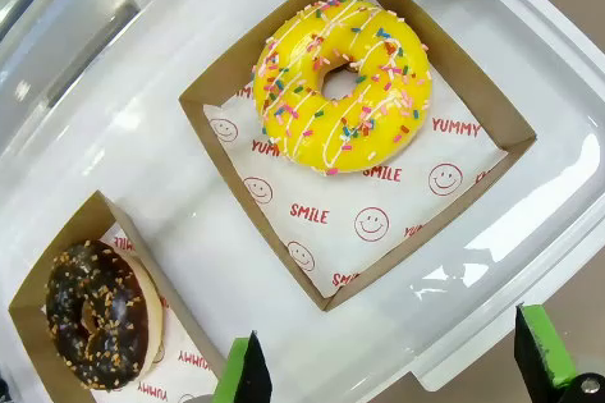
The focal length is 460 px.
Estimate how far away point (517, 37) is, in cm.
23.4
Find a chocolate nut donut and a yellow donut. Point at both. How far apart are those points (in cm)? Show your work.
Chocolate nut donut: pixel (105, 314), depth ≈ 22.1 cm
Yellow donut: pixel (347, 134), depth ≈ 21.7 cm
Offset in the image plane ≈ 16.6 cm
Depth offset = 22.1 - 21.7 = 0.4 cm
Distance = √(offset in the image plane² + depth offset²) = √(16.6² + 0.4²) = 16.6 cm
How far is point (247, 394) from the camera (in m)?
0.112
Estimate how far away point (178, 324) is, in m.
0.252
